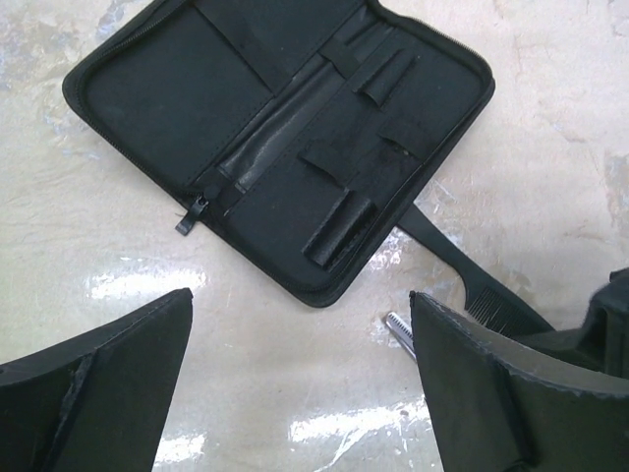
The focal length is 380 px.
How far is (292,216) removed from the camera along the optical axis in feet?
0.821

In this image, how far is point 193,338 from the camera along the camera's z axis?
240mm

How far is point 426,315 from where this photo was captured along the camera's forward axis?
127 mm

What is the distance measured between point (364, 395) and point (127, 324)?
0.180 m

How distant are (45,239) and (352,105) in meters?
0.222

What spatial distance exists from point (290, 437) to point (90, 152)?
0.747ft

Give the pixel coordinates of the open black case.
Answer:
[286, 129]

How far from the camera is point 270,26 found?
0.262 metres

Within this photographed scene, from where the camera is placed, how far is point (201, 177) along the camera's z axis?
0.247 m

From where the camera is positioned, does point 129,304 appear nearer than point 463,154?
Yes

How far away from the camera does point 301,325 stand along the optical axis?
9.83 inches

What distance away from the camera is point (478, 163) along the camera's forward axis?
0.290 meters

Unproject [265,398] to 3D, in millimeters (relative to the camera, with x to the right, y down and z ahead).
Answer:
(-34, 99, 238)

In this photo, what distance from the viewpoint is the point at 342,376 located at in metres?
0.246

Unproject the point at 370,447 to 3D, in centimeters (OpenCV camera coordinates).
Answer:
(3.1, 13.1, 23.9)

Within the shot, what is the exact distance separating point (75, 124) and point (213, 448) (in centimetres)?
23.2

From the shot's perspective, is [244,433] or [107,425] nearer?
[107,425]
